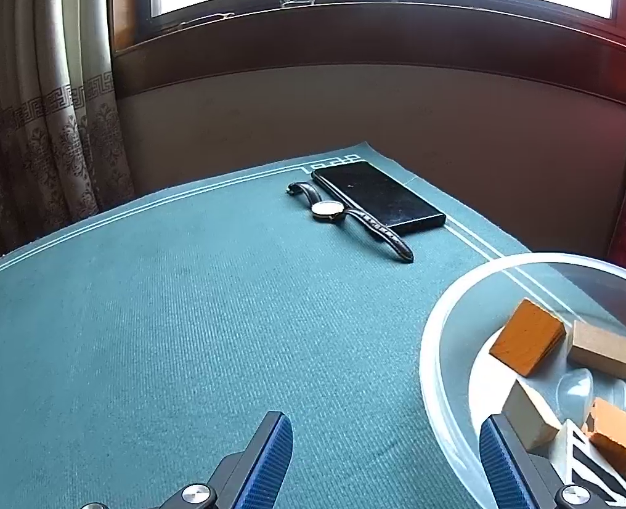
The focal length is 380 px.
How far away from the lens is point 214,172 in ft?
2.557

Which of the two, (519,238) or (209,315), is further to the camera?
(519,238)

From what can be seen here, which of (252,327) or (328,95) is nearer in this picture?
(252,327)

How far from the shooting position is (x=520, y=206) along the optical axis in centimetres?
63.1

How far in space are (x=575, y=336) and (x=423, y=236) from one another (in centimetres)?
16.3

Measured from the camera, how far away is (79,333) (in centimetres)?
25.7

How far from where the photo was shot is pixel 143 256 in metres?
0.339

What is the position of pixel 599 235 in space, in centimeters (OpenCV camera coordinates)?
(55.5, -6.1, 59.5)

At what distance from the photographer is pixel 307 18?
0.572 m

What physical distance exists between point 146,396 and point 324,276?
153mm

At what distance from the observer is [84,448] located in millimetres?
174

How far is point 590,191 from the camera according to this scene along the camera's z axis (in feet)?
1.852

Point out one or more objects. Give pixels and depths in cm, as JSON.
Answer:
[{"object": "bowl", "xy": [445, 395], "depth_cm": 15.0}, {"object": "phone", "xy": [377, 195], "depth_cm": 37.9}]

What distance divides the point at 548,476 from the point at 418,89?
634mm

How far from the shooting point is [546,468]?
0.223ft

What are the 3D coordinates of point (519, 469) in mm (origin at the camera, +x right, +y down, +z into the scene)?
(48, 51, 70)

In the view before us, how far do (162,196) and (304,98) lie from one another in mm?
332

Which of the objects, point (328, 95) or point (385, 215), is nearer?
point (385, 215)
